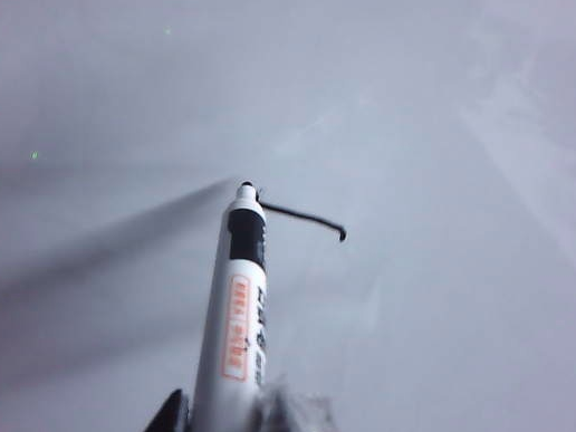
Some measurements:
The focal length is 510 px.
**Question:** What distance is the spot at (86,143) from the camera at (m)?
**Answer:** about 0.214m

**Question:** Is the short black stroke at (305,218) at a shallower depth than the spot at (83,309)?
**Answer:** yes

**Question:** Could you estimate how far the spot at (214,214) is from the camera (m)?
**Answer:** about 0.219m

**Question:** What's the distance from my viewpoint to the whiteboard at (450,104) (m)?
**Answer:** about 0.187m

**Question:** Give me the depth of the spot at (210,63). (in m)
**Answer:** about 0.193m

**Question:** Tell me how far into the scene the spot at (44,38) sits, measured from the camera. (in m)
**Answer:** about 0.198m

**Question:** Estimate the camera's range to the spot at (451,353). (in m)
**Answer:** about 0.231m

